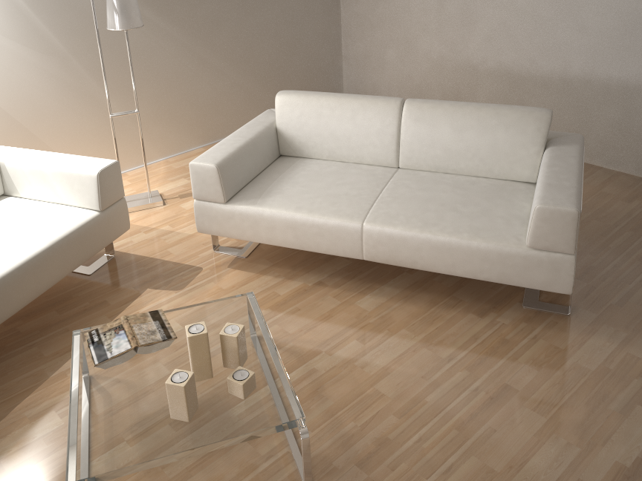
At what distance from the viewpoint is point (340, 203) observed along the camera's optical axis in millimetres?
3060

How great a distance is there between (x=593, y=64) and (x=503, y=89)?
2.26 feet

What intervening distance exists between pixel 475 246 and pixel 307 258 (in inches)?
38.3

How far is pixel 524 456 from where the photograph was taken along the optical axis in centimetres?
228

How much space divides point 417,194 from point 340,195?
36cm

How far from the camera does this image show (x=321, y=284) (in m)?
3.20

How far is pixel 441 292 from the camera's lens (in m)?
3.10

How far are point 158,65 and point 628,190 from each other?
316 centimetres

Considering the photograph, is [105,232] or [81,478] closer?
[81,478]

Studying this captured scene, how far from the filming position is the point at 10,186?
10.8 feet

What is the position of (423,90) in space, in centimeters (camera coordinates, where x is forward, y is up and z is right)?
(509, 119, 82)

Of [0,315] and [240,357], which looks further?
[0,315]

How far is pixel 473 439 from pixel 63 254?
6.12ft

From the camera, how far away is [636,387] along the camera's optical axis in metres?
2.53

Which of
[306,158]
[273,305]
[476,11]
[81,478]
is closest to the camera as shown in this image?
[81,478]

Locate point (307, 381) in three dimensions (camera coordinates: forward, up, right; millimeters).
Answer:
(2628, -533, -53)

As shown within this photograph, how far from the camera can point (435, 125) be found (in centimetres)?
325

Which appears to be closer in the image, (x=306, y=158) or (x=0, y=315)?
(x=0, y=315)

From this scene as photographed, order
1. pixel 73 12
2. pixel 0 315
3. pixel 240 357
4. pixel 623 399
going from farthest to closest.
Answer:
pixel 73 12, pixel 0 315, pixel 623 399, pixel 240 357

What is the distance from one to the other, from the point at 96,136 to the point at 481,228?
271 centimetres

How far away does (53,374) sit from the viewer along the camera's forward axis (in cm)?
273

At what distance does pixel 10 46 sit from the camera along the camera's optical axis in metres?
3.70

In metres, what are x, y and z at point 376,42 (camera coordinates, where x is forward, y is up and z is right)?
(5.25, 1.64, 0.47)
